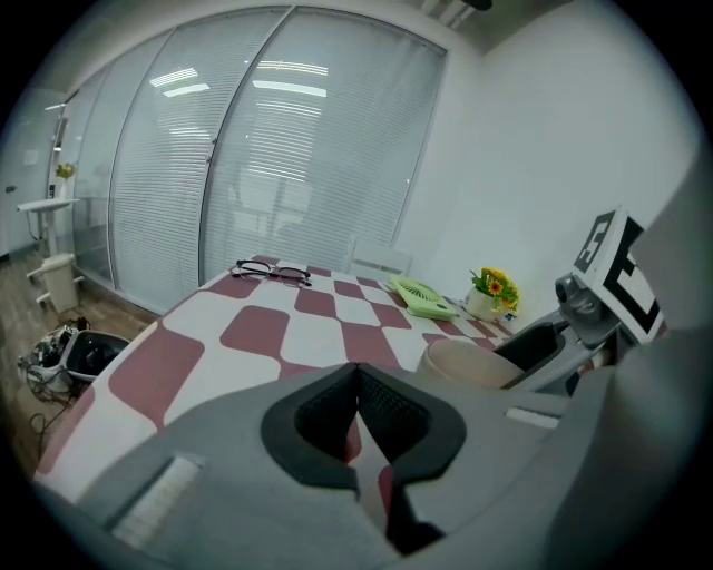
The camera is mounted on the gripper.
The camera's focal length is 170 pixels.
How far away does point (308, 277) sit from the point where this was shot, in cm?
33.3cm

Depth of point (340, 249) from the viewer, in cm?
88.4cm

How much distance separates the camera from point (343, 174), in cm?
74.7cm

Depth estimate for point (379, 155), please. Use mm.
734mm

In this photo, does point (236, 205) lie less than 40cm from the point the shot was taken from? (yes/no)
no

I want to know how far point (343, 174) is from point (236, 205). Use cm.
57.2cm

